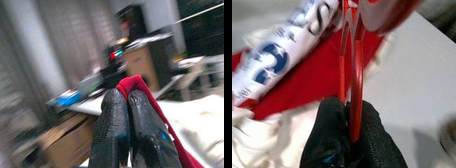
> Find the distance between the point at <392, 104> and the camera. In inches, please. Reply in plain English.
The picture puts the point at <392, 104> at a depth of 15 inches.
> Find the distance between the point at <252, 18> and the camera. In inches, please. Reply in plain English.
The picture puts the point at <252, 18> at a depth of 16 inches.
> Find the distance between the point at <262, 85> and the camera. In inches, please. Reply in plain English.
The picture puts the point at <262, 85> at a depth of 8 inches.
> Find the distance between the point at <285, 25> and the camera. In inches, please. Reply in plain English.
The picture puts the point at <285, 25> at a depth of 8 inches.
